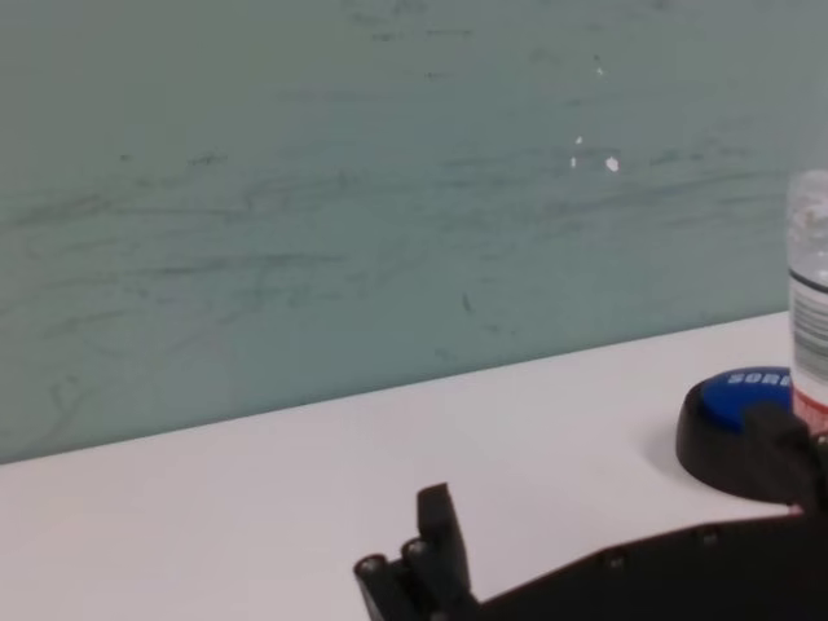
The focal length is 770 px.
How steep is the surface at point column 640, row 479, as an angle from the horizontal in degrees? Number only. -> 0
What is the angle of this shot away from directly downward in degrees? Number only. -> 72
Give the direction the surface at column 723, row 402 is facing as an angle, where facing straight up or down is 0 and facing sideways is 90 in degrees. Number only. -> 17
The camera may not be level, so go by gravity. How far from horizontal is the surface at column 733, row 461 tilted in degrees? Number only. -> 82
